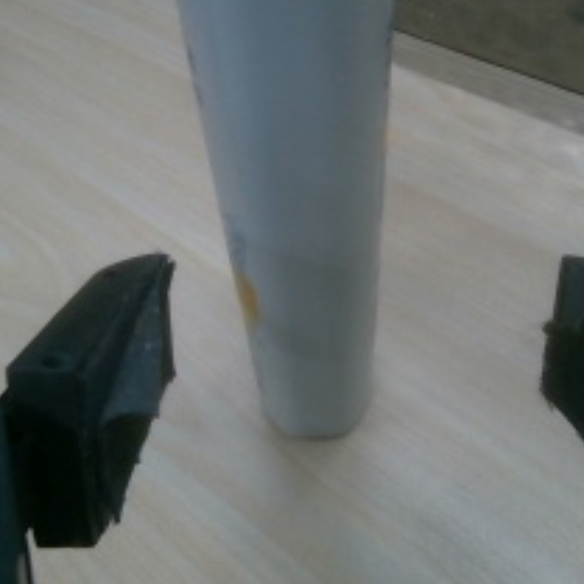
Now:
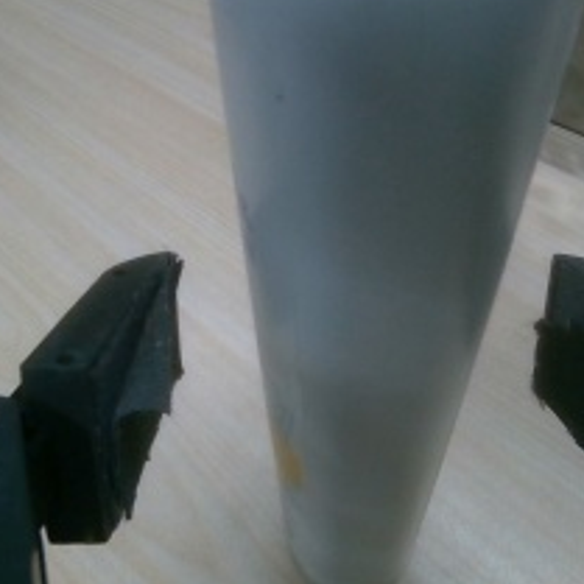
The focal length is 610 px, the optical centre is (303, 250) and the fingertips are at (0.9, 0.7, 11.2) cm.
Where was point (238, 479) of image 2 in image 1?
[219, 362]
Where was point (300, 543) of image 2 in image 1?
[270, 400]
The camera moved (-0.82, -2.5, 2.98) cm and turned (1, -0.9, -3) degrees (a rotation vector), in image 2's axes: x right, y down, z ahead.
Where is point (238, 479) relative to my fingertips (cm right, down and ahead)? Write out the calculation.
In image 1: (219, 362)
Lens distortion: small
Without the rotation = (219, 362) rotated by (-1, 0.9, 3) degrees = (222, 368)
Disparity in y = 368 − 479 = -111 px
Pixels from centre = 368 − 250 = 118 px
Depth = (focal length × move down − pixels from centre × move ahead) ÷ disparity = (610 × (-2.5) − 118 × 2.98) ÷ (-111) = (-1525 − 351.64) ÷ (-111) = -1876.64 ÷ (-111) = 16.9 cm
Right of the camera = (x − centre x) × depth ÷ focal length = (238 − 303) × 16.9 ÷ 610 = -1.8 cm
Down from the camera = (y − centre y) × depth ÷ focal length = (479 − 250) × 16.9 ÷ 610 = 6.3 cm
From the fingertips = (right, down, depth) − fingertips = (-1.8, 6.3, 16.9) − (0.9, 0.7, 11.2) = (-2.7, 5.6, 5.7) cm
Between the fingers? no
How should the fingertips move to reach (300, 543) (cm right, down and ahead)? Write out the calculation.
In image 1: (270, 400)
Lens distortion: small
Without the rotation = (270, 400) rotated by (-1, 0.9, 3) degrees = (271, 410)
Disparity in y = 410 − 543 = -133 px
Pixels from centre = 410 − 250 = 160 px
Depth = (focal length × move down − pixels from centre × move ahead) ÷ disparity = (610 × (-2.5) − 160 × 2.98) ÷ (-133) = (-1525 − 476.8) ÷ (-133) = -2001.8 ÷ (-133) = 15.1 cm
Right of the camera = (x − centre x) × depth ÷ focal length = (300 − 303) × 15.1 ÷ 610 = -0.1 cm
Down from the camera = (y − centre y) × depth ÷ focal length = (543 − 250) × 15.1 ÷ 610 = 7.3 cm
From the fingertips = (right, down, depth) − fingertips = (-0.1, 7.3, 15.1) − (0.9, 0.7, 11.2) = (-1.0, 6.6, 3.9) cm
Between the fingers? no
